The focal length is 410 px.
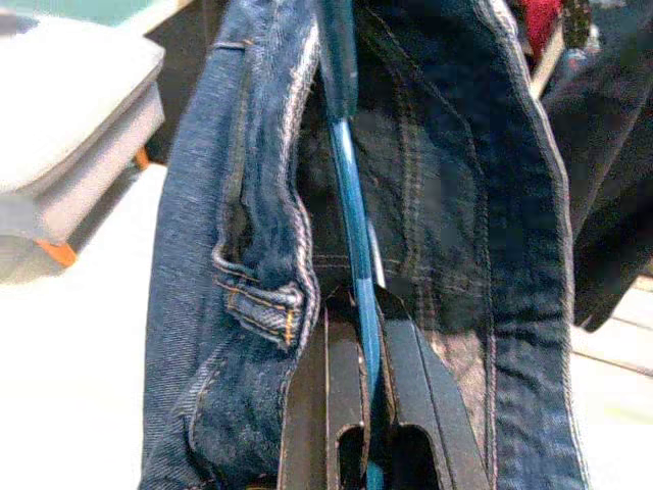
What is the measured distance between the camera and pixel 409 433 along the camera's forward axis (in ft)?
0.219

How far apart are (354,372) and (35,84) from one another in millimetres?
970

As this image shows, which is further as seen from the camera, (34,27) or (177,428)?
(34,27)

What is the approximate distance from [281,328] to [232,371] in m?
0.025

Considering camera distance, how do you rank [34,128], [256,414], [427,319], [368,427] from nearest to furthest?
[368,427] → [256,414] → [427,319] → [34,128]

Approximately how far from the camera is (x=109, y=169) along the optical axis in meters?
0.907

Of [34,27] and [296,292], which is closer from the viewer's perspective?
[296,292]

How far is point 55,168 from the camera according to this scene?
0.739m

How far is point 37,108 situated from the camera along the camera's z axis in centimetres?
74.9

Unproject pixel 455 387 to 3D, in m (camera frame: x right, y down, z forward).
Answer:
(0.023, 0.026, 0.074)

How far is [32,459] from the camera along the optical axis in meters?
0.697

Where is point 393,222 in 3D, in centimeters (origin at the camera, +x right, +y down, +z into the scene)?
(2.2, -0.6, 13.9)

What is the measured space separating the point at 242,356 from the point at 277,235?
1.36 inches

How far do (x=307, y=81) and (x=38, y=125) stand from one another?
2.711ft

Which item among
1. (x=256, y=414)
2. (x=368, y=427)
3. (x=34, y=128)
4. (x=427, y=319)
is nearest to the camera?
(x=368, y=427)

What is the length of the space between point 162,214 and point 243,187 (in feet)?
0.148

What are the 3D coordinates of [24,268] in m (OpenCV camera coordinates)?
(-0.685, 0.065, 0.930)

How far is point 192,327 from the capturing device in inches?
5.15

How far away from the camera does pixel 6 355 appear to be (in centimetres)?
80.6

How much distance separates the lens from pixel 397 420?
6.7 centimetres

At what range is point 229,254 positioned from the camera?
12.8 centimetres

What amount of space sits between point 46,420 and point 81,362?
10.9 centimetres
